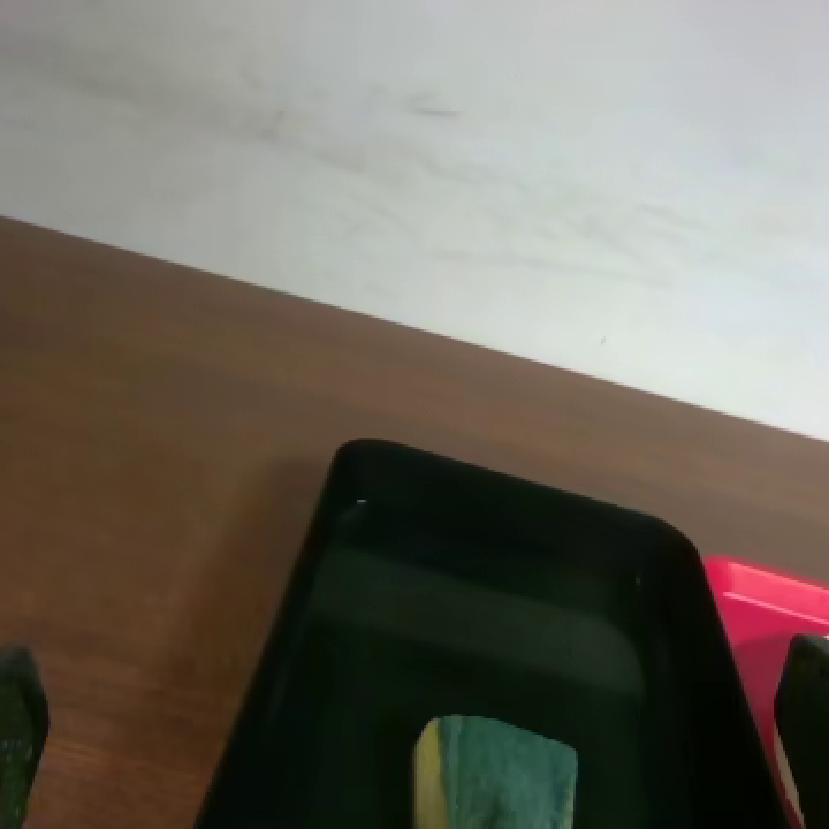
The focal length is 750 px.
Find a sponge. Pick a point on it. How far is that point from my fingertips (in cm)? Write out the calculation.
Where the fingertips would meet: at (408, 680), depth ≈ 9.5 cm
Sponge: at (496, 772), depth ≈ 24.7 cm
Ahead = object depth - fingertip depth = 24.7 - 9.5 = 15.2 cm
Right of the fingertips ≈ 2.8 cm
Down from the fingertips ≈ 8.5 cm
Total distance = √(ahead² + right² + down²) = √(15.2² + 2.8² + 8.5²) = 17.6 cm
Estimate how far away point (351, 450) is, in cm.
36.8
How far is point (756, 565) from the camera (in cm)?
42.4
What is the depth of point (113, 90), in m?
0.545
